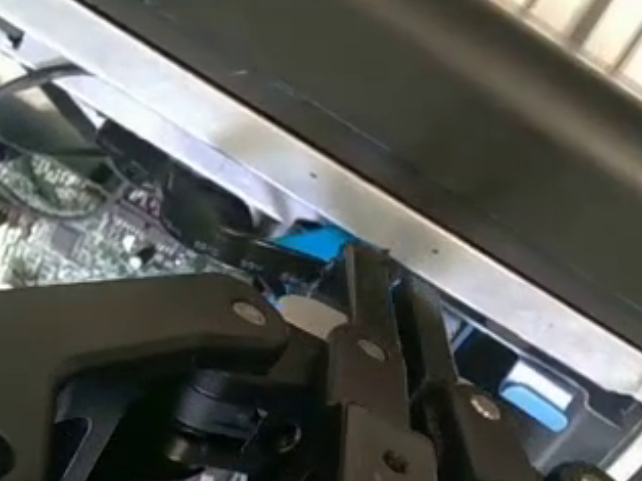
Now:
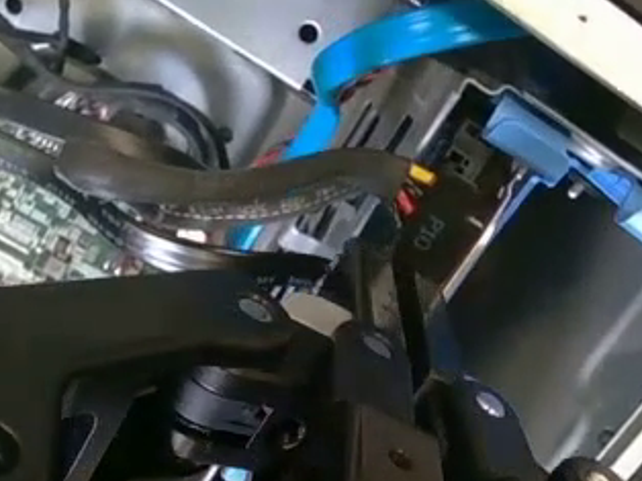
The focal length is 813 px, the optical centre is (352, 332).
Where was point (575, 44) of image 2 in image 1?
[431, 270]
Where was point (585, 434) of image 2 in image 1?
out of view
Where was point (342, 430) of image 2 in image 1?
on the gripper
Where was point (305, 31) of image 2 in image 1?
hidden
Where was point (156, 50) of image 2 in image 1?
hidden
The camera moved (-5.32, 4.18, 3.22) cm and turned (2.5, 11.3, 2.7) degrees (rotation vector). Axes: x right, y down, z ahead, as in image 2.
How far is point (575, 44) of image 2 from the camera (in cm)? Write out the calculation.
In image 1: (431, 270)
Lens distortion: small
Without the rotation = (431, 270) rotated by (-2.5, -11.3, -2.7) degrees = (268, 306)
Parallax in x = 268 - 575 = -307 px
Pixels from centre = 268 - 352 = -84 px
Depth = (focal length * move right - pixels from centre * move ahead) / parallax = (813 * (-5.32) - (-84) * 3.22) / (-307) = (-4325.16 - (-270.48)) / (-307) = -4054.68 / (-307) = 13.2 cm
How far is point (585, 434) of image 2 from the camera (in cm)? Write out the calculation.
In image 1: out of view, so can't triangulate
Depth by eye ~ 18.7 cm
